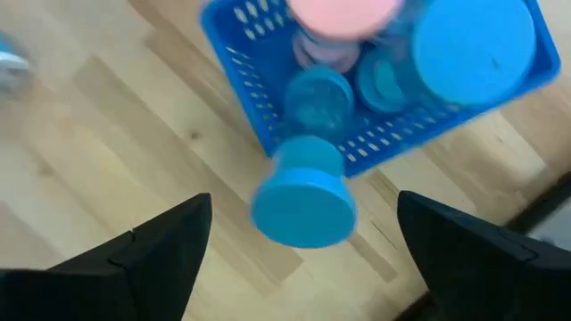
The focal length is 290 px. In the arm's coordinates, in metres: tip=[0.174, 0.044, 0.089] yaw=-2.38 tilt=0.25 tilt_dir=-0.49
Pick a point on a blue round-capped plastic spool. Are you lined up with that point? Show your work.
Blue round-capped plastic spool: pixel (304, 209)
Going straight down, the gripper lands at: (312, 207)
Gap right in the picture: about -0.003 m
Gap up in the picture: about 0.001 m
Picture right, in the arm's axes = (cos(yaw), sin(yaw)) = (cos(-2.38), sin(-2.38)) = (-0.724, -0.690)
Picture up, in the arm's axes = (-sin(yaw), cos(yaw)) = (0.690, -0.724)
Move = gap right * picture right + gap up * picture up = -0.003 * (-0.724, -0.690) + 0.001 * (0.690, -0.724) = (0.003, 0.001) m
New position = tip + move = (0.174, 0.044) + (0.003, 0.001) = (0.177, 0.045) m
Distance to move = sqrt(0.003^2 + 0.001^2) = 0.003 m
Lined up (within 0.02 m)? 0.003 < 0.02, so yes
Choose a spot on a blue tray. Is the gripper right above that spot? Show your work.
Blue tray: pixel (251, 27)
Going straight down, the gripper lands at: (312, 207)
Gap right in the picture: about -0.038 m
Gap up in the picture: about 0.090 m
Picture right, in the arm's axes = (cos(yaw), sin(yaw)) = (cos(-2.38), sin(-2.38)) = (-0.724, -0.690)
Picture up, in the arm's axes = (-sin(yaw), cos(yaw)) = (0.690, -0.724)
Move = gap right * picture right + gap up * picture up = -0.038 * (-0.724, -0.690) + 0.090 * (0.690, -0.724) = (0.090, -0.039) m
New position = tip + move = (0.174, 0.044) + (0.090, -0.039) = (0.264, 0.005) m
Distance to move = sqrt(0.090^2 + (-0.039)^2) = 0.098 m
Lined up (within 0.02 m)? 0.098 >= 0.02, so no
